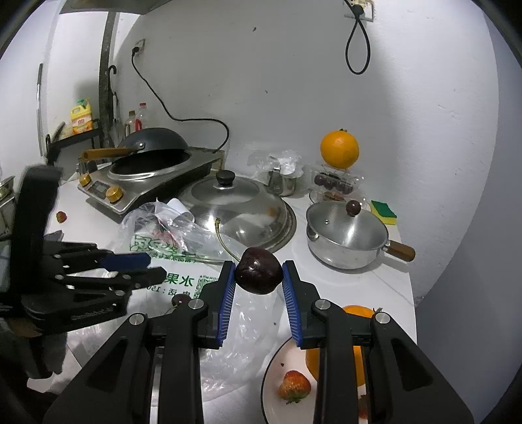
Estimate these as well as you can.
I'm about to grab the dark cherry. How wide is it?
2.7 cm.

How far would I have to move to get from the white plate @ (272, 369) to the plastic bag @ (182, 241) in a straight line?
24.3 cm.

